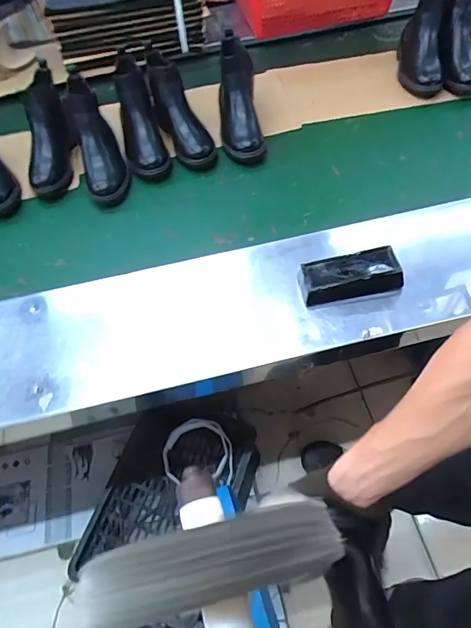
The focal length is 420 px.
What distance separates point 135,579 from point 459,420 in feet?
0.988

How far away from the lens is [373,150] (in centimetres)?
90.0

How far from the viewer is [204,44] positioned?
1.095m

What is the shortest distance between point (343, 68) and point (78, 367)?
998 millimetres

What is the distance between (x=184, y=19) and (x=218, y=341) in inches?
33.93

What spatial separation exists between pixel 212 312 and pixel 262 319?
0.286 feet

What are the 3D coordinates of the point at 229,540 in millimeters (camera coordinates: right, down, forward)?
(-5, 185, 343)

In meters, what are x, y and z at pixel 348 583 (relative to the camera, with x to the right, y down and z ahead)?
(0.124, 0.294, 0.459)

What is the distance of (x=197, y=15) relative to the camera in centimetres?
105.4

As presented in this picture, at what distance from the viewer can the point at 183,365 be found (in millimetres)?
638

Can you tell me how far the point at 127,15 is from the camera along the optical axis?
3.182 feet

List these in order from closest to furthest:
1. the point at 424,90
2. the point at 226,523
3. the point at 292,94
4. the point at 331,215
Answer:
the point at 226,523
the point at 331,215
the point at 424,90
the point at 292,94

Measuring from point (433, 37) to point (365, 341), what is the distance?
2.404 ft

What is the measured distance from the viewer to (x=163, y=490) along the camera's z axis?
1.043 meters

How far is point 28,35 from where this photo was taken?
1.181m

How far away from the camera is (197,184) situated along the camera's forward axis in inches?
35.10

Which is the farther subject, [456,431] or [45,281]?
[45,281]

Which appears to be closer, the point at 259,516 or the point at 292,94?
the point at 259,516

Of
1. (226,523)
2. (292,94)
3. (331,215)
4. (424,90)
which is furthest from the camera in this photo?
(292,94)

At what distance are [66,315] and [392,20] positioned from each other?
1151 mm

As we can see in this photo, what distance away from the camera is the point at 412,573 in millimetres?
1159

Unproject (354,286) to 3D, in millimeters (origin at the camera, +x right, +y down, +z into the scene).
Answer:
(186, -42, 656)
